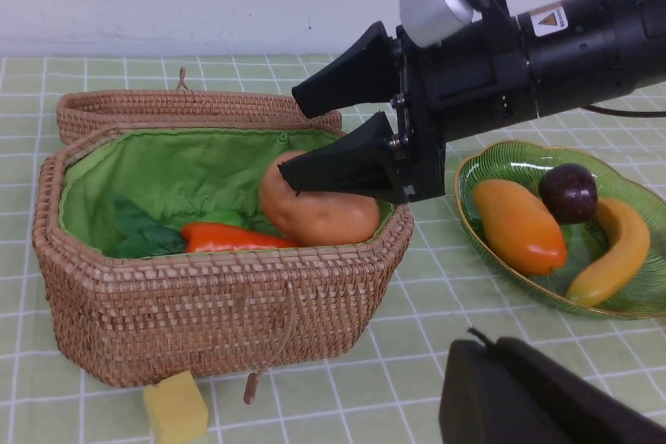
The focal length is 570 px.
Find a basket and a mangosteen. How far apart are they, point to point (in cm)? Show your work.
Basket: at (111, 105), depth: about 56.7 cm
Mangosteen: at (568, 192), depth: about 58.1 cm
Gap across the image: about 46.5 cm
Depth gap = 58.1 - 56.7 = 1.4 cm
Distance = sqrt(gap across the image^2 + depth gap^2) = sqrt(46.5^2 + 1.4^2) = 46.5 cm
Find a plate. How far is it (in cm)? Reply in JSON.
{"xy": [517, 161], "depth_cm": 64.6}
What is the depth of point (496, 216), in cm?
55.7
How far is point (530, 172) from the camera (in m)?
0.646
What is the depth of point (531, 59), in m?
0.289
